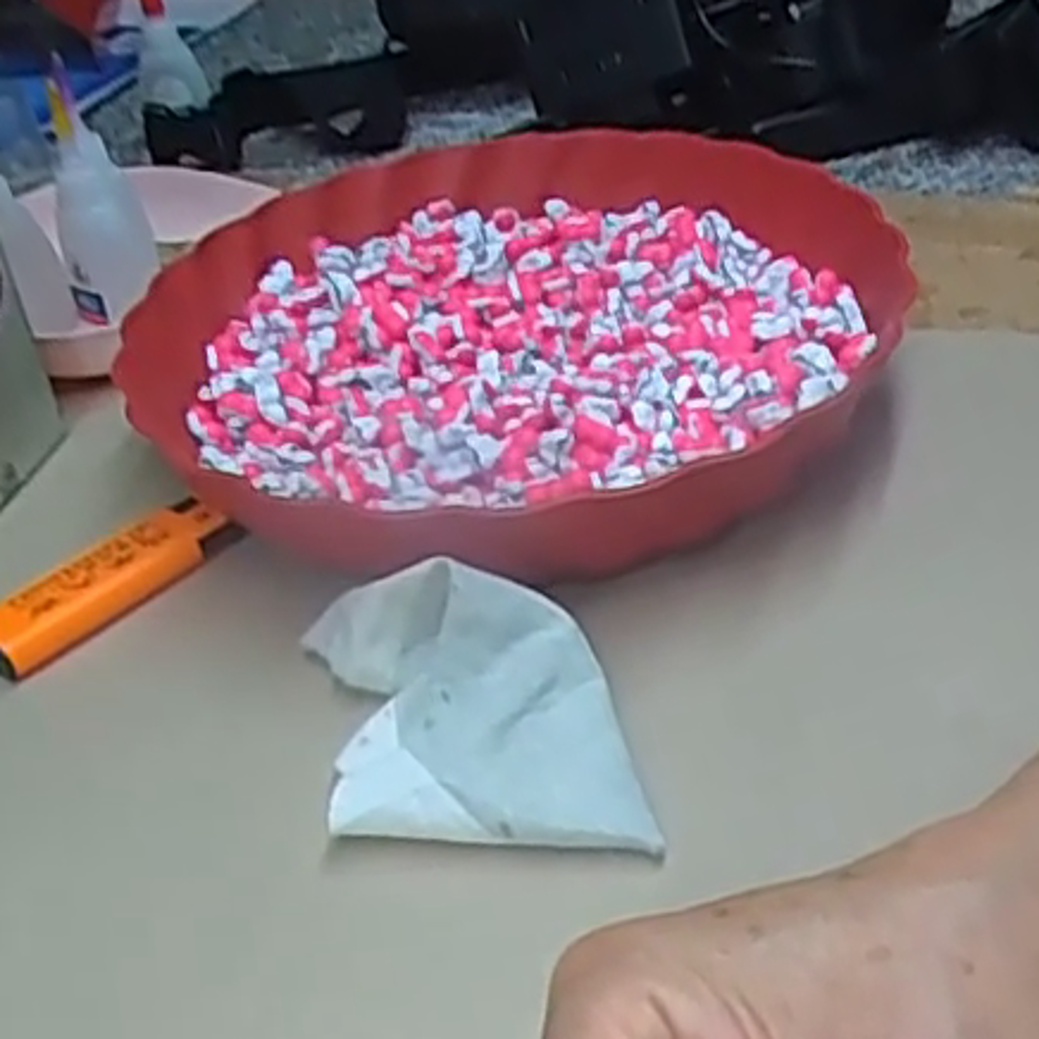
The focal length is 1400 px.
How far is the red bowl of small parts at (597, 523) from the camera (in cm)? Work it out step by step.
Endpoints: (118, 351), (894, 351)
Actual size ≈ 25.3 cm
Size in pixels = 894 - 118 = 776 px
Distance = focal length * actual size / size in pixels = 1400 * 25.3 / 776 = 45.6 cm
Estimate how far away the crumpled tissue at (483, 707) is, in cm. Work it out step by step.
Endpoints: (328, 826), (659, 826)
Actual size ≈ 8.0 cm
Size in pixels = 659 - 328 = 331 px
Distance = focal length * actual size / size in pixels = 1400 * 8.0 / 331 = 33.8 cm
